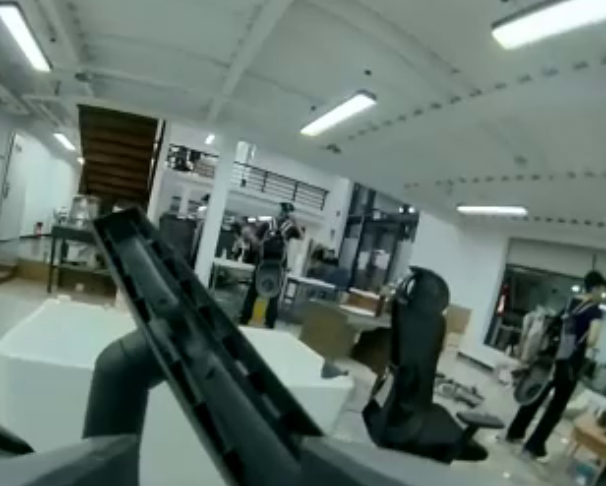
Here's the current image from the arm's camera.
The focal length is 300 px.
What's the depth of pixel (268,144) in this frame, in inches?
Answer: 174.3 in.
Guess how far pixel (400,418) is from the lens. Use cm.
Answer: 121.2 cm.
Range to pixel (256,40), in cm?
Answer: 221.8 cm.
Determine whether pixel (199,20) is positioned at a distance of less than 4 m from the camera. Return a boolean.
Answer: True
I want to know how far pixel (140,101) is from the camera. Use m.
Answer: 3.597 m.
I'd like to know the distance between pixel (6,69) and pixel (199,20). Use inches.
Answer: 108.7 in.
